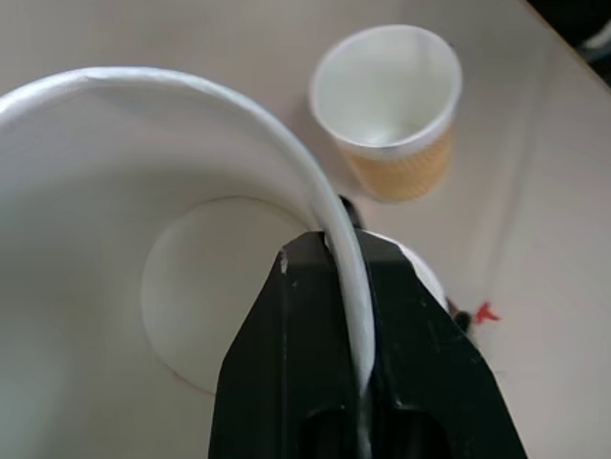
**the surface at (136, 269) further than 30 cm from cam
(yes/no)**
no

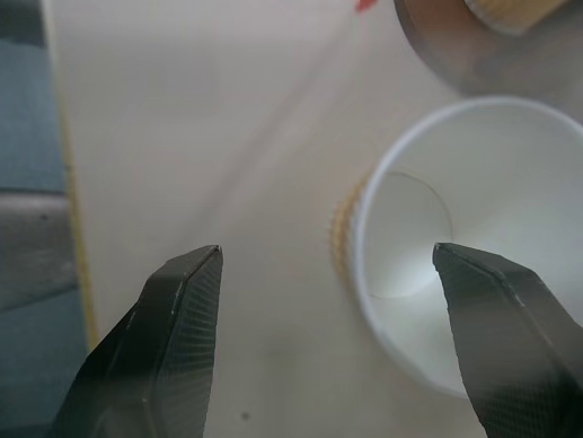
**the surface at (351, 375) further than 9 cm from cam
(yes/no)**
yes

